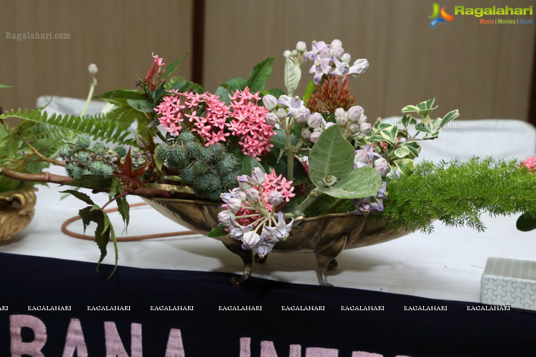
For a two-finger grasp, how wide is the red-tinged leaf at x=129, y=173? (Unit: inches)

1.8

Can u tell how long the red ixora bud at x=155, y=74 is
(Unit: inches)

2.0

How long would the gold decorative bowl at x=298, y=240 be if I held it up to a ruler? (Unit: inches)

14.2

the depth at the gold decorative bowl at x=298, y=240? (Unit: inches)

37.0

